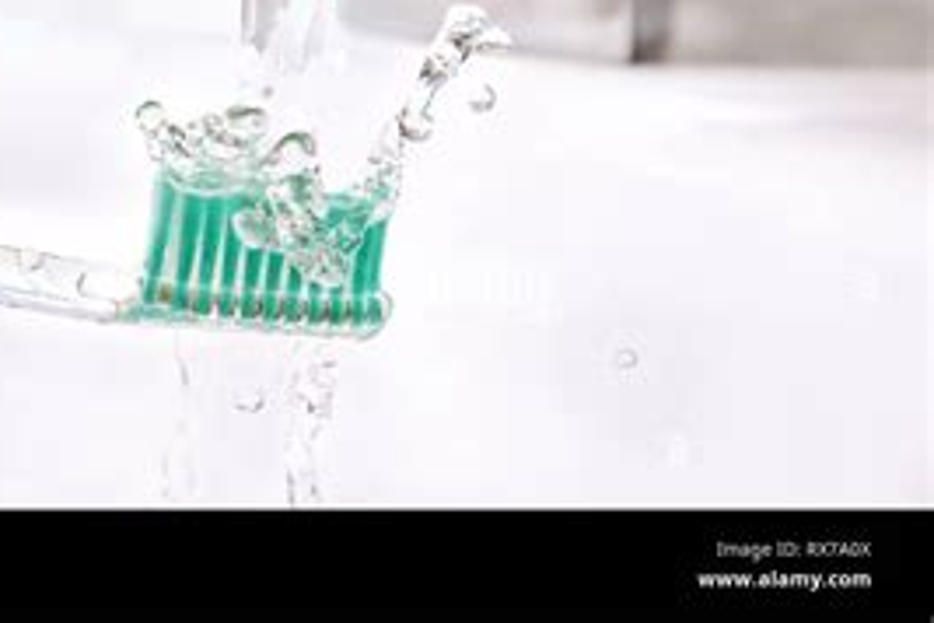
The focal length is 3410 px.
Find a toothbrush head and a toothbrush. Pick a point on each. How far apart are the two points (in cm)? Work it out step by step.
Toothbrush head: at (250, 271), depth: about 40.2 cm
Toothbrush: at (54, 281), depth: about 40.8 cm
Gap across the image: about 2.3 cm
Depth gap = 40.8 - 40.2 = 0.6 cm
Straight-line distance = sqrt(gap across the image^2 + depth gap^2) = sqrt(2.3^2 + 0.6^2) = 2.4 cm
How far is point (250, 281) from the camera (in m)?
0.401
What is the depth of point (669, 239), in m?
0.461
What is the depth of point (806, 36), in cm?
50.4
